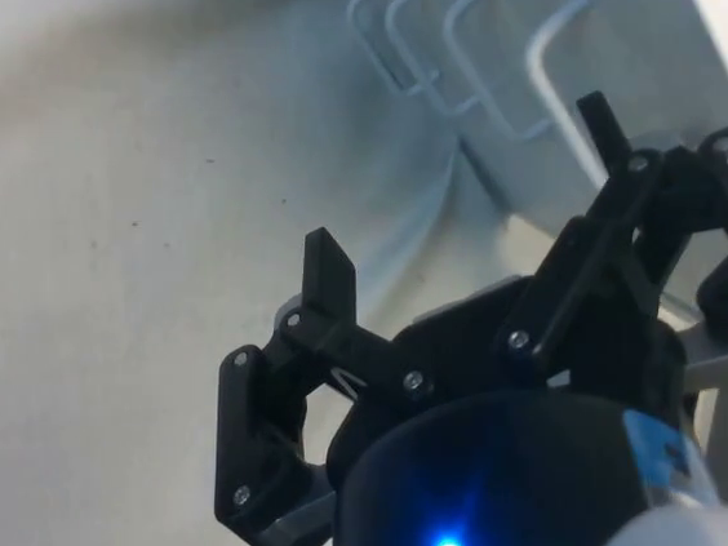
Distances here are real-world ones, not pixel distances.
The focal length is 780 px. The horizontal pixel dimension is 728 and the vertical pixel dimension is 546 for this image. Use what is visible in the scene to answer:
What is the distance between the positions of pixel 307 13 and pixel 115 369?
0.274 m

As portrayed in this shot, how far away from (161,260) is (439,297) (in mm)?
208

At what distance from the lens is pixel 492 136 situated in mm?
484

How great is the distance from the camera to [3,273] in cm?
50.6

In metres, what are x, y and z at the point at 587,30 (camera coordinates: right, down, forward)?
(0.071, -0.077, 0.256)

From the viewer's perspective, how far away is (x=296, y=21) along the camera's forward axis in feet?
1.644

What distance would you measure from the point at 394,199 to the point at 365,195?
0.022 metres

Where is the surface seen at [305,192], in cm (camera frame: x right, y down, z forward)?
(-4.1, -5.5, 54.3)

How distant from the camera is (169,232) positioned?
1.726 ft

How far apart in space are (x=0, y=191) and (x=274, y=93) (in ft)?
0.594

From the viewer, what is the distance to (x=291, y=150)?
1.737ft

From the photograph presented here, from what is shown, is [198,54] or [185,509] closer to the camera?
[198,54]

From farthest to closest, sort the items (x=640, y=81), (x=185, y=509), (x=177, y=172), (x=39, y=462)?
(x=185, y=509) > (x=39, y=462) > (x=177, y=172) > (x=640, y=81)

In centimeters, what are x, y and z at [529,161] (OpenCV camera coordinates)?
(9.4, -6.3, 44.8)

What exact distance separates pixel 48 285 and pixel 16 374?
0.225 feet

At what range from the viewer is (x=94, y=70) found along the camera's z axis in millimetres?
479

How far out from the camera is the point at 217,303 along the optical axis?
0.553 m

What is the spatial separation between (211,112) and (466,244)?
20.7 centimetres

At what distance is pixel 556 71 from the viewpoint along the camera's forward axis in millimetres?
265

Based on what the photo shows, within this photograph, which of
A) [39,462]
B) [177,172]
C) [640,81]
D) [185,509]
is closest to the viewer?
[640,81]

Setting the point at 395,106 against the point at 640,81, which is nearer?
the point at 640,81

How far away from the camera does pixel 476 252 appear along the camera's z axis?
58.8cm

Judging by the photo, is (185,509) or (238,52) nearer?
(238,52)
